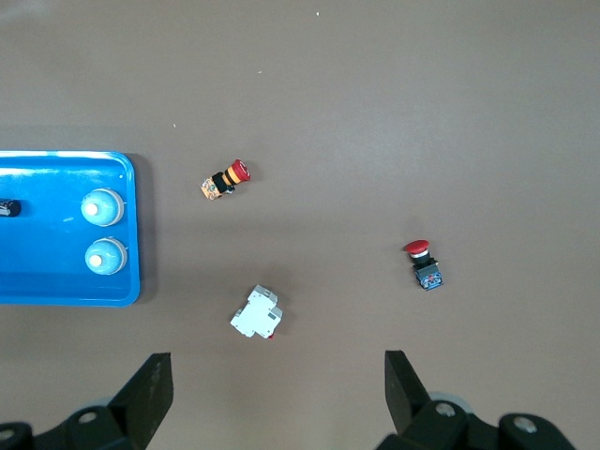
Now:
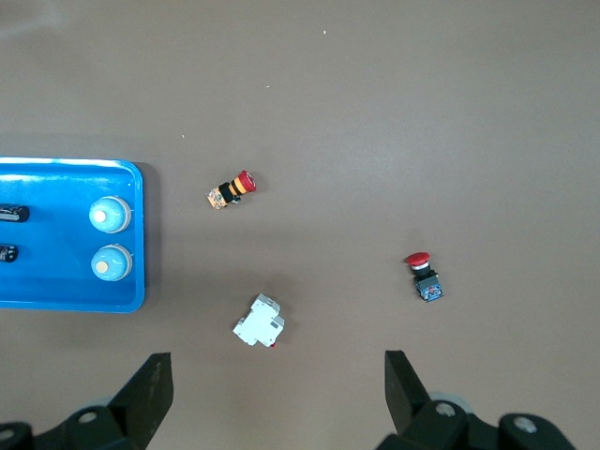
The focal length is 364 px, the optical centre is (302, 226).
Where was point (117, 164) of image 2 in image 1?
[108, 156]
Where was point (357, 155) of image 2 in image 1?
[353, 141]
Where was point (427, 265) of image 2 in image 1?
[427, 253]
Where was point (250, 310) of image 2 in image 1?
[247, 302]
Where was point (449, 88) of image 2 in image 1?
[447, 70]
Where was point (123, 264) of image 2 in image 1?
[117, 258]
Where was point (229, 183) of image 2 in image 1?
[222, 172]
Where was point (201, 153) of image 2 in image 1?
[193, 142]
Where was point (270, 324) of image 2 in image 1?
[267, 316]
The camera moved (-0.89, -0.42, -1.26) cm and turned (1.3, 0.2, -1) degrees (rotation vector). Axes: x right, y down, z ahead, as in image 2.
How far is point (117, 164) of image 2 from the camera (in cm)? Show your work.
Match in image 1: (108, 156)
Lens distortion: small
Without the rotation = (108, 156) rotated by (-1.3, -0.2, 1) degrees = (108, 161)
Disparity in x = 108 - 117 = -9 px, too small to triangulate
Estimated depth ≈ 59.5 cm
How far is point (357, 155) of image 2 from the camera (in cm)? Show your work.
Match in image 1: (353, 141)
Lens distortion: small
Without the rotation = (353, 141) rotated by (-1.3, -0.2, 1) degrees = (353, 151)
Disparity in x = 353 - 357 = -4 px, too small to triangulate
Estimated depth ≈ 61.2 cm
